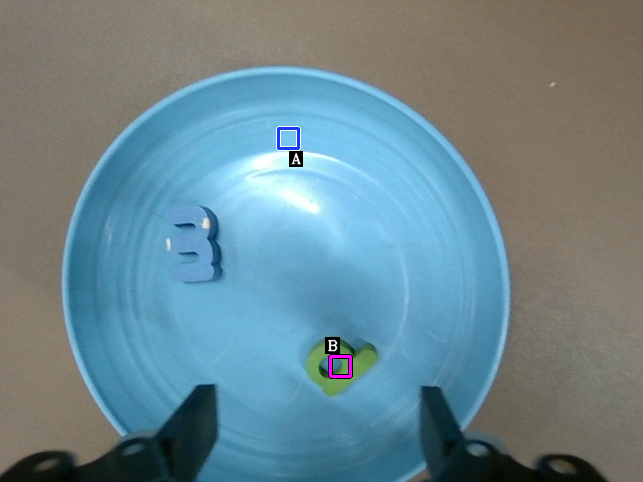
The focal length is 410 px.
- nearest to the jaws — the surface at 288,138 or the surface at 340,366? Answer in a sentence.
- Between the surface at 288,138 and the surface at 340,366, the end effector is closest to the surface at 340,366.
